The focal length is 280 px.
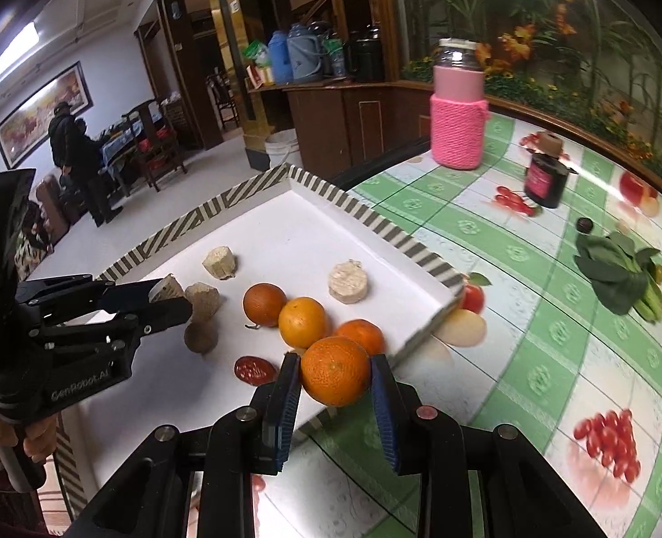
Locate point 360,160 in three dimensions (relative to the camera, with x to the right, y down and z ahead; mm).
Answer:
(158, -587, 1408)

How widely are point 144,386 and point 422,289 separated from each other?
0.232 metres

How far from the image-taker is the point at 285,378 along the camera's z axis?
0.096 metres

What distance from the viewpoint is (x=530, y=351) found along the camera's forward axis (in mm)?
156

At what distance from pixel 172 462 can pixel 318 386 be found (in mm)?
64

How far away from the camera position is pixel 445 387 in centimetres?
15.3

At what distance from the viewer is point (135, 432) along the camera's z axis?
142 mm

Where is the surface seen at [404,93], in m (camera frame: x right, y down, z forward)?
(0.338, -0.828, 1.079)

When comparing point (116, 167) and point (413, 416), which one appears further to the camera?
point (116, 167)

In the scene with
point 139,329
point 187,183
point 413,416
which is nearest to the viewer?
point 413,416

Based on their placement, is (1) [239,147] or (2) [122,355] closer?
(2) [122,355]

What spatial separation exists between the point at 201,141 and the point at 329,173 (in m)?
2.514

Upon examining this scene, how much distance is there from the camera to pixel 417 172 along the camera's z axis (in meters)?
0.344

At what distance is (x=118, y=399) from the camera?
16.0 centimetres

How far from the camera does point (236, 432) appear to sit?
6.6cm

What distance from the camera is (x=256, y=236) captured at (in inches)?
10.29

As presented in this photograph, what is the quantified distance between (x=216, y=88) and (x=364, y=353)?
4693mm

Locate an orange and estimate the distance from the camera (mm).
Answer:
(335, 370), 102 mm
